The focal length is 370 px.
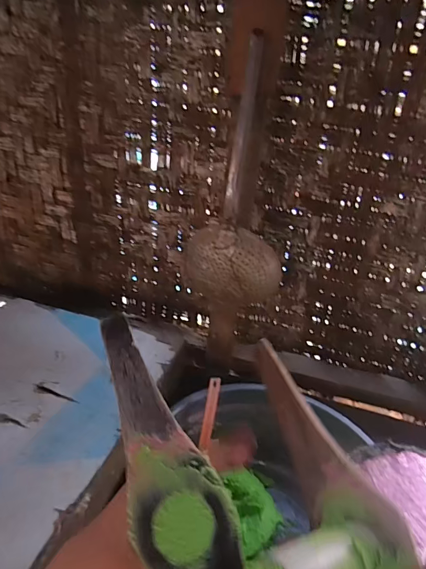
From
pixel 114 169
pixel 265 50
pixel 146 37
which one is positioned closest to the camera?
pixel 265 50

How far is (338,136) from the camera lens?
704mm

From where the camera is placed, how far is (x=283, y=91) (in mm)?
698

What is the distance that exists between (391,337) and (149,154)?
2.221 ft

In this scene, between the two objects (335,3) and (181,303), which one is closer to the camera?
(335,3)

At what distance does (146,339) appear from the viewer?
727 mm

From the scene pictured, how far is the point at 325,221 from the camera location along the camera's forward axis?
779 millimetres

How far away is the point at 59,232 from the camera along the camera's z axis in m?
0.96

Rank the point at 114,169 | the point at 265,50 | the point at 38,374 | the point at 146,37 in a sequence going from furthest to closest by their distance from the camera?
the point at 114,169, the point at 146,37, the point at 38,374, the point at 265,50

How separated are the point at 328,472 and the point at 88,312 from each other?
90.9 cm

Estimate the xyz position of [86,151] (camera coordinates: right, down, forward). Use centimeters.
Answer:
(-28.6, -30.0, 82.7)

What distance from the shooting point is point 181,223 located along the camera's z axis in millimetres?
849

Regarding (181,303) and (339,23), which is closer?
(339,23)

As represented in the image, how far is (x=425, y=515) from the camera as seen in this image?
52.3cm

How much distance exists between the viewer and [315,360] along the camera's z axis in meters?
0.90

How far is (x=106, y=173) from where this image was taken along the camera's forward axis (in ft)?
2.75

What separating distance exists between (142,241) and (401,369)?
67.9 centimetres

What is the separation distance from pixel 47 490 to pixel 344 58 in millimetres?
817

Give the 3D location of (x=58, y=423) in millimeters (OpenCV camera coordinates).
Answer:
(-224, 201, 530)

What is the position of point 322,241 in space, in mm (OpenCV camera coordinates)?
(240, -94, 799)

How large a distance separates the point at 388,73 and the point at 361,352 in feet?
1.91

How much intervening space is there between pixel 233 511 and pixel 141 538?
60 millimetres

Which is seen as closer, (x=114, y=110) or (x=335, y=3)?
(x=335, y=3)
